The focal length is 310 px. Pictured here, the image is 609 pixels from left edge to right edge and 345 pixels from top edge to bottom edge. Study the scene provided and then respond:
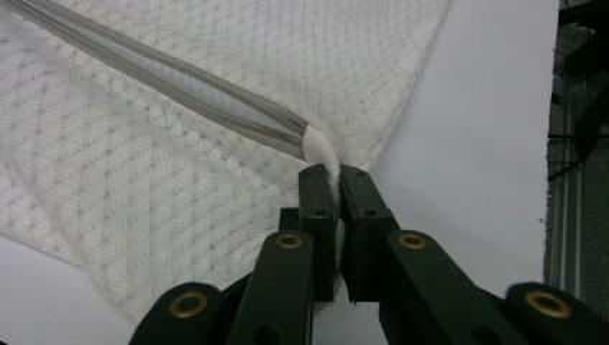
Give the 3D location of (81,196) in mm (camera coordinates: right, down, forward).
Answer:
(-70, 8, 97)

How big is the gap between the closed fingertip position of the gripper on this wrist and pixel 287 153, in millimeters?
24

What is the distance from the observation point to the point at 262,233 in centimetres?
10.0

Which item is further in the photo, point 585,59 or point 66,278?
point 585,59

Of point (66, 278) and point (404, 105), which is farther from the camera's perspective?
point (404, 105)

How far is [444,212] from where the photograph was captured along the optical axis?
0.138 metres

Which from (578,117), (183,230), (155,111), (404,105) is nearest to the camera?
(183,230)

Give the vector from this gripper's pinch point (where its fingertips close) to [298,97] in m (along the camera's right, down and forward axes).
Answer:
(-0.011, -0.039, 0.025)

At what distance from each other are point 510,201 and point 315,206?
11.5 centimetres

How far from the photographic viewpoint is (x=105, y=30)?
0.468ft

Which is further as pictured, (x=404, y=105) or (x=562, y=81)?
(x=562, y=81)

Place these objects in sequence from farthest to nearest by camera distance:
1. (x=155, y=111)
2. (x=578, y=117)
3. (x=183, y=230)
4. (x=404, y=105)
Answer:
(x=578, y=117), (x=404, y=105), (x=155, y=111), (x=183, y=230)

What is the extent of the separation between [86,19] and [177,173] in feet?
0.328

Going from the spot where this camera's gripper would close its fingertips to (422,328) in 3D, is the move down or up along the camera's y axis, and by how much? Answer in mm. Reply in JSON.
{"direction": "down", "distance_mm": 20}

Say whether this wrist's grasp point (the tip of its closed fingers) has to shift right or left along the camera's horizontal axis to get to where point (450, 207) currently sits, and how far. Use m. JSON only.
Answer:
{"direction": "right", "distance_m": 0.057}

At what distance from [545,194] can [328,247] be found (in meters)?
0.133

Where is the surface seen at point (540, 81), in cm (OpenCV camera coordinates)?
(13.9, -5.3, 18.2)

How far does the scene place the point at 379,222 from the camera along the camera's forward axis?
0.243 feet

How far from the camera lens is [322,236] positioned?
7.5 centimetres

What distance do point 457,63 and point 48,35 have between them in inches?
8.02

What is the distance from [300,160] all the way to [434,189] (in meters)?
0.065

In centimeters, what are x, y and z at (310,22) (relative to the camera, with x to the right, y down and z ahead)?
(0.4, -8.3, 17.2)

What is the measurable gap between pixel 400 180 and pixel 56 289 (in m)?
0.136

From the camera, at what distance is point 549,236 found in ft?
2.719

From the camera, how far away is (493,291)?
0.414 ft

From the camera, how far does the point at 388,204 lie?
0.442 ft

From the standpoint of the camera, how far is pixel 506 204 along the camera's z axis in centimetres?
14.4
